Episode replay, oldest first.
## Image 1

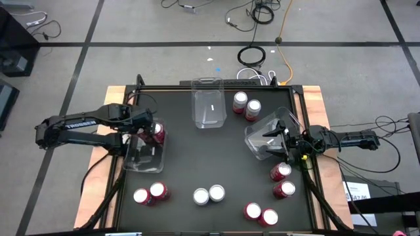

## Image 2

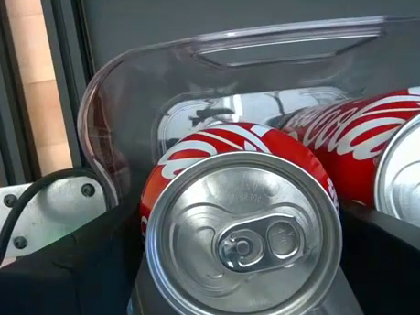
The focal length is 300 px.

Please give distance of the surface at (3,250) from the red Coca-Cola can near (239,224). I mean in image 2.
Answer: 19.1 centimeters
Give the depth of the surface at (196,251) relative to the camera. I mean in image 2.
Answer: 8.4 centimeters
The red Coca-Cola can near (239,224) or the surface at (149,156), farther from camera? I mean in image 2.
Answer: The surface at (149,156)
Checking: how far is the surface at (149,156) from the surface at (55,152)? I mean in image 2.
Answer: 6.7 centimeters
